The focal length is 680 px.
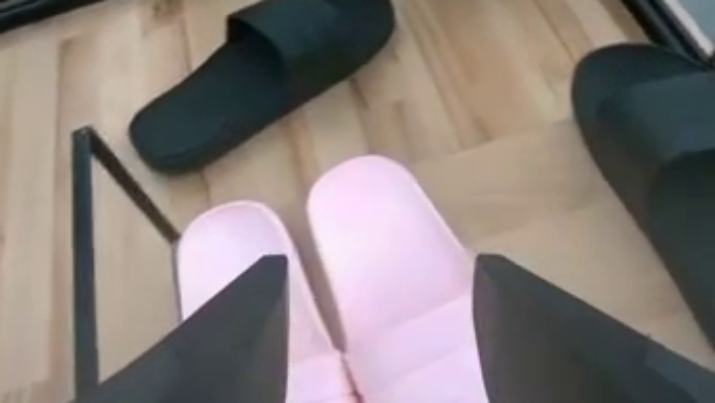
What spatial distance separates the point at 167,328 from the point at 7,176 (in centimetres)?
24.0

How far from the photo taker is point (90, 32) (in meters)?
0.687

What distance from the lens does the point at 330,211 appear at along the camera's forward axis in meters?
0.433

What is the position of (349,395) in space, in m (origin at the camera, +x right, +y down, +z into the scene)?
(-0.005, 0.100, 0.354)

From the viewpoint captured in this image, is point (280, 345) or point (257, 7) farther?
point (257, 7)

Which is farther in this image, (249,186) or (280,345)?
(249,186)

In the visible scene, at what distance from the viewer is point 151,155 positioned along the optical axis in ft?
1.812

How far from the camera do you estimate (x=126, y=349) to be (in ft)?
1.621

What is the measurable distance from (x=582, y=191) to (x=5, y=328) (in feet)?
1.454

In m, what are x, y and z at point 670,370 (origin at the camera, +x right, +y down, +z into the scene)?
(0.032, 0.017, 0.071)

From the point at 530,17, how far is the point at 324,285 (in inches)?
12.50

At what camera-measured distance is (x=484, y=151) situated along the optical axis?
0.483m

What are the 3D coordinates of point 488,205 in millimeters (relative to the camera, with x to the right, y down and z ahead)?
(87, 2, 460)

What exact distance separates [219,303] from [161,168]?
0.494 meters

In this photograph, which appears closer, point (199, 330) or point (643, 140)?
point (199, 330)

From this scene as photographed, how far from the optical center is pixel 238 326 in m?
0.078

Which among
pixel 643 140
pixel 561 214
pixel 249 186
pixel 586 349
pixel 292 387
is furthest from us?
pixel 249 186

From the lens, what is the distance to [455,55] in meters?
0.591

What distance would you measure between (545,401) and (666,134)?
1.148 feet

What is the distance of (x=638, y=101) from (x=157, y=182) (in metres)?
0.379

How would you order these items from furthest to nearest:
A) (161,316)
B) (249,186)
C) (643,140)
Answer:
(249,186) > (161,316) > (643,140)

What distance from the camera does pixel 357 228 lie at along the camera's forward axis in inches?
16.69

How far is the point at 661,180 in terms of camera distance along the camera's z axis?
39.0 centimetres
